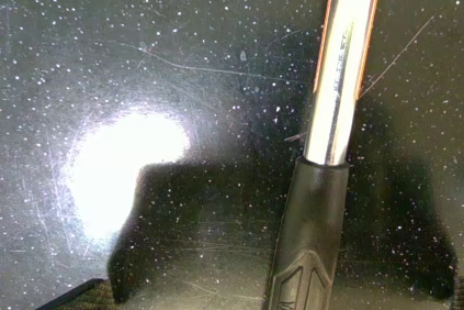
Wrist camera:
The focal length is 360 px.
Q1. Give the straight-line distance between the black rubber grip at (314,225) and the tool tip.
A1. 0.025 meters

